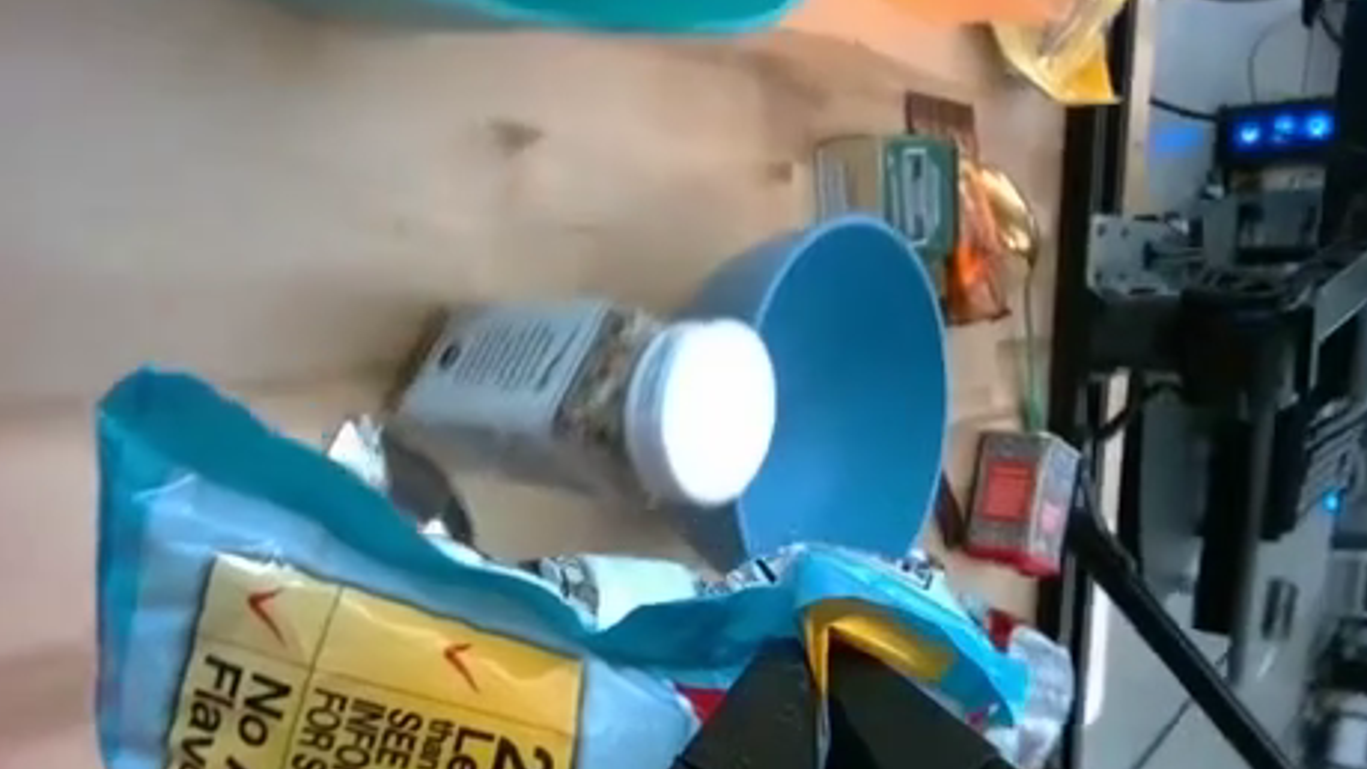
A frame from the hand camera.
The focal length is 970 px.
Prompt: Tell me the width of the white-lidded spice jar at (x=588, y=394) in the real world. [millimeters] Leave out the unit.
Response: 48

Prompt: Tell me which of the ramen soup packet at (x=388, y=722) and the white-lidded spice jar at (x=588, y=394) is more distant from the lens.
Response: white-lidded spice jar

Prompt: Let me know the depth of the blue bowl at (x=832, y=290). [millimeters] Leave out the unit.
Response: 387

